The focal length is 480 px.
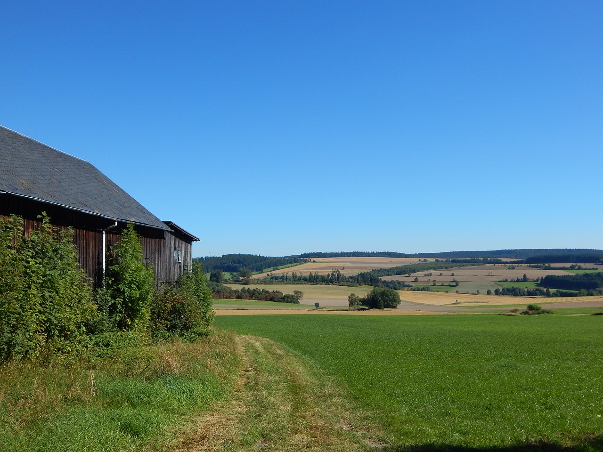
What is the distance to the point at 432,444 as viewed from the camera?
791 cm

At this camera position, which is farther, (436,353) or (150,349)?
(436,353)

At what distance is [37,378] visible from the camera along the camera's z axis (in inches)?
375

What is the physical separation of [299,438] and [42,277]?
759cm

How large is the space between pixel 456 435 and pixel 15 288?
9535 mm

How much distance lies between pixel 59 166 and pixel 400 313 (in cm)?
5997

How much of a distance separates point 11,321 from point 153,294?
31.9 feet

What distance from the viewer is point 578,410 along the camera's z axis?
9.56 metres

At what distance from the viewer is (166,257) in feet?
77.7

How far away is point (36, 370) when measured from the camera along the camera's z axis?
34.6ft

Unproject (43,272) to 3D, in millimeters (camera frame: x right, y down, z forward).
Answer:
(-6353, 1141, 11922)

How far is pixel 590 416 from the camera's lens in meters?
8.95

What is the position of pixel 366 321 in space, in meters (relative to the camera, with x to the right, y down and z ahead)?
(7.00, 10.30, 52.38)

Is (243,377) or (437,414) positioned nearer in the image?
(437,414)

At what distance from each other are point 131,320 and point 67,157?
8.60m

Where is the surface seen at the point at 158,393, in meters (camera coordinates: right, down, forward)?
(-2.80, 3.29, 9.54)

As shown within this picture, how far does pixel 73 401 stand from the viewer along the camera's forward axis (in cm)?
848

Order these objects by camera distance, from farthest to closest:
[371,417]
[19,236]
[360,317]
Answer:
[360,317], [19,236], [371,417]

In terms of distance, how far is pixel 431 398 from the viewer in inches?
462

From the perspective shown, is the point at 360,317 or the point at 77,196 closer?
the point at 77,196

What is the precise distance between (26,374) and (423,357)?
14.7m

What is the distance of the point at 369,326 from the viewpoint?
44.5 metres

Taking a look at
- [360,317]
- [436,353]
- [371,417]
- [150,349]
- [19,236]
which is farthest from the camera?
[360,317]
